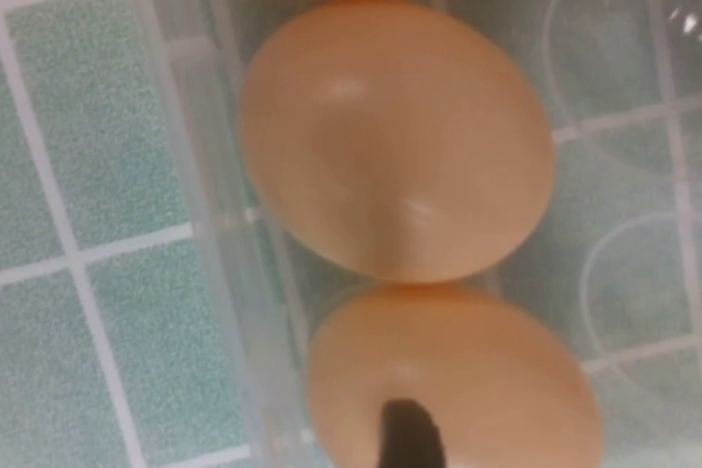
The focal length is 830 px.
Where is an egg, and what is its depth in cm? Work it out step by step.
Pixel: (507, 397)
Endpoints: (309, 346), (599, 463)
Size in pixels = √((599 - 309)² + (463 - 346)²) = 313 px
Actual size ≈ 5.3 cm
Distance from the camera = focal length × actual size / size in pixels = 830 × 5.3 / 313 = 14.1 cm
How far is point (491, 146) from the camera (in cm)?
12.4
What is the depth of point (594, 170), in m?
0.16
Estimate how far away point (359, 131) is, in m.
0.12
